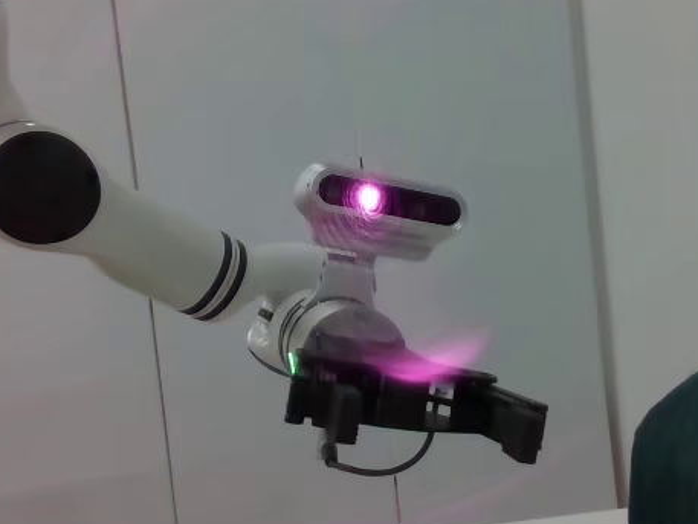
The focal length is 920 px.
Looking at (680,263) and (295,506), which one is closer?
(680,263)

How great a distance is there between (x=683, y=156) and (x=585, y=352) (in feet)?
1.59

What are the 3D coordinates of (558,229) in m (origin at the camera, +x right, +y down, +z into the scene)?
(0.348, -0.053, 1.518)

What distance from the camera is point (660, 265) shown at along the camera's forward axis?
1.25m

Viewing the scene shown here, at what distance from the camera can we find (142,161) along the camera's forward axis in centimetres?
155.4

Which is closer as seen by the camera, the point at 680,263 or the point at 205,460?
the point at 680,263

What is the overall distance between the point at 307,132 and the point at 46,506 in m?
0.76

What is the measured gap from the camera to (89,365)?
157.8 cm

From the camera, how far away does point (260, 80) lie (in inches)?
60.44

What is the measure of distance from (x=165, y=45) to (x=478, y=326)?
692mm

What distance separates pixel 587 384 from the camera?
1.53m

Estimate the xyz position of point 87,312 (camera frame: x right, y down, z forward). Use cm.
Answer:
(-43.0, 8.3, 157.2)

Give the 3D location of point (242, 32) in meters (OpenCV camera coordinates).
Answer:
(-0.174, -0.375, 1.532)

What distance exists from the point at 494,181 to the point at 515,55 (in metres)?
0.21

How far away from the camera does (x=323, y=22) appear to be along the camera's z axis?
152.3 cm

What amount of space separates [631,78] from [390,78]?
41.0cm

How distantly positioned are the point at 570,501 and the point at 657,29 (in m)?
0.79

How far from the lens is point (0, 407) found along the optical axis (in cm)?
158.9

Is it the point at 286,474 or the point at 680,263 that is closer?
the point at 680,263

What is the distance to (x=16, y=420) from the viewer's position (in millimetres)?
1590

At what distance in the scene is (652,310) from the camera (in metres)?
1.30
